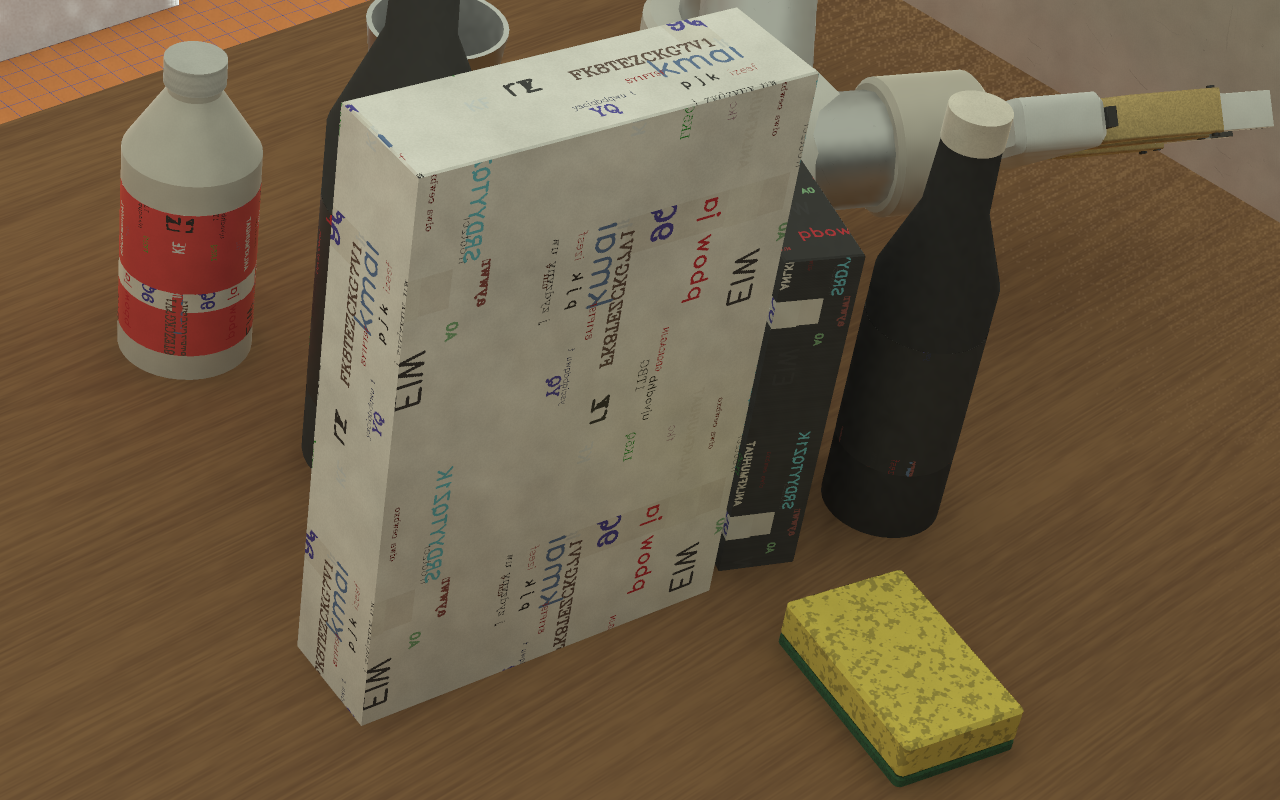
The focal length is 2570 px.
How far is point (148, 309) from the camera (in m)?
1.266
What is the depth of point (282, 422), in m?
1.274
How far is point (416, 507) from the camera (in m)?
1.054
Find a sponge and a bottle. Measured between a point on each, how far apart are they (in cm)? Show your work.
Sponge: pixel (900, 677), depth ≈ 115.4 cm
Bottle: pixel (189, 223), depth ≈ 123.1 cm
Gap across the image ≈ 39.3 cm
Depth gap = 123.1 - 115.4 = 7.7 cm
Total distance = √(gap across the image² + depth gap²) = √(39.3² + 7.7²) = 40.0 cm
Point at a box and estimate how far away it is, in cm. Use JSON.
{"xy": [540, 349], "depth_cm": 104.2}
